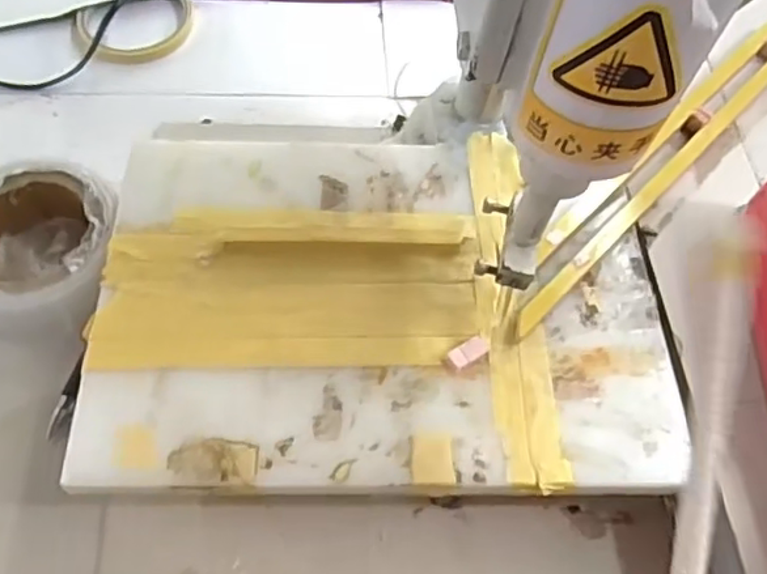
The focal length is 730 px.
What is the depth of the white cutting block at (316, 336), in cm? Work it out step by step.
Endpoints: (74, 405), (685, 409)
Physical size ≈ 32.5 cm
Apparent size = √((685 - 74)² + (409 - 405)²) = 611 px
Depth = focal length × physical size / apparent size = 730 × 32.5 / 611 = 38.8 cm
